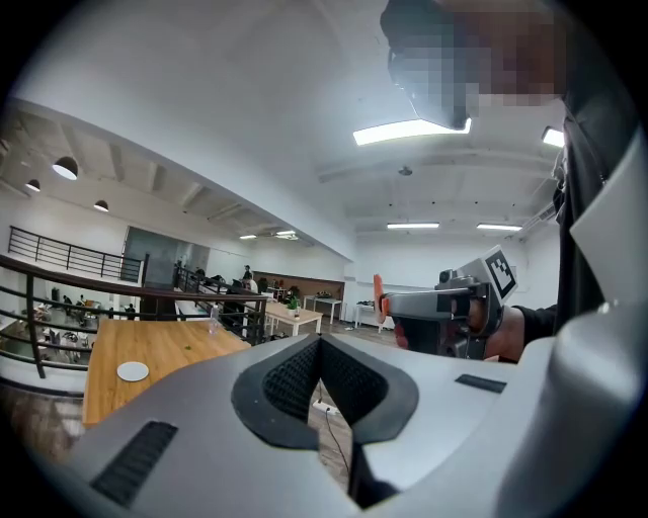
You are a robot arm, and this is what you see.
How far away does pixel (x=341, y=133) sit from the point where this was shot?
around 183.6 centimeters
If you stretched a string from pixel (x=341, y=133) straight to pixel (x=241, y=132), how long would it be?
around 136.2 centimeters
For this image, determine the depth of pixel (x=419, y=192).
around 264.4 centimeters
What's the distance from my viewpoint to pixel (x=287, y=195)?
around 209.3 centimeters
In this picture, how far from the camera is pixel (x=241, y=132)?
around 136.9 centimeters
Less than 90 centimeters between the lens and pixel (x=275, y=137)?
no
